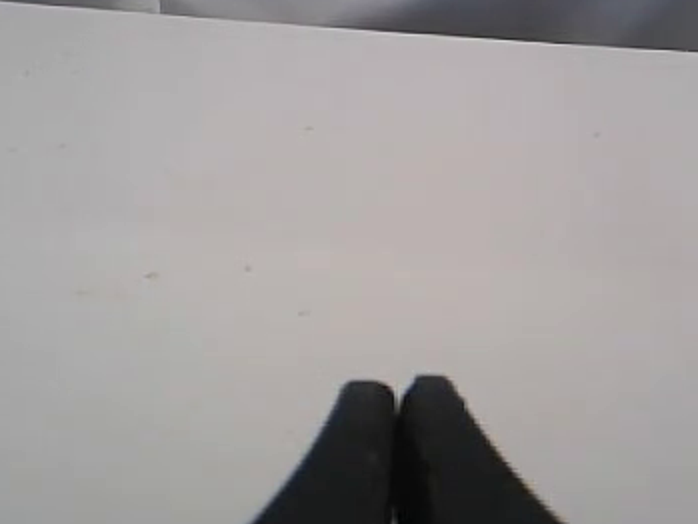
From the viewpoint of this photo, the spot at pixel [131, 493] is 34.3cm away.
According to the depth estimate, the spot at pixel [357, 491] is 8.9cm from the camera.
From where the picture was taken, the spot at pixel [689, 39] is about 86.8cm away.
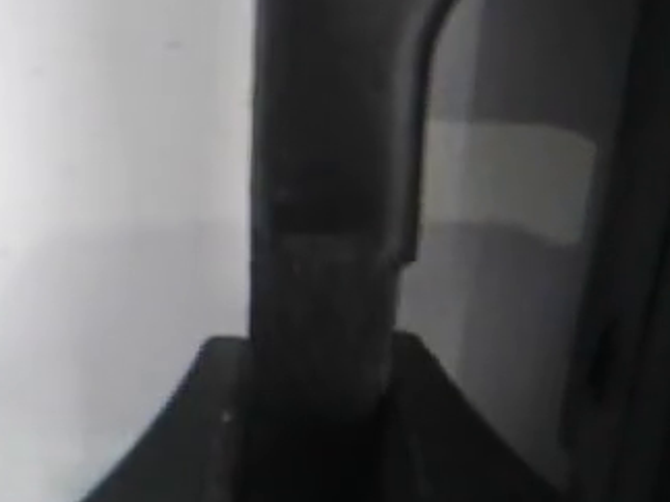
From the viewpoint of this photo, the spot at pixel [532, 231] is 12.8cm away.
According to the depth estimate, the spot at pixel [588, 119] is 12.1cm from the camera.
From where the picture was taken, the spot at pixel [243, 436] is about 9.6cm away.
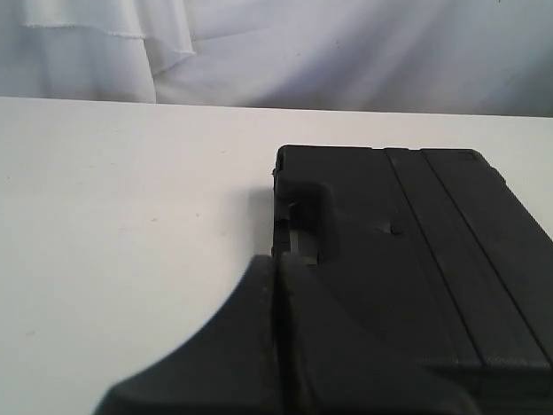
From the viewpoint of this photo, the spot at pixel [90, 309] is 34.4cm away.
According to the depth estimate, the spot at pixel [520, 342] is 26.1cm from the camera.
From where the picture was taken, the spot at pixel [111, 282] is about 36.7cm away.
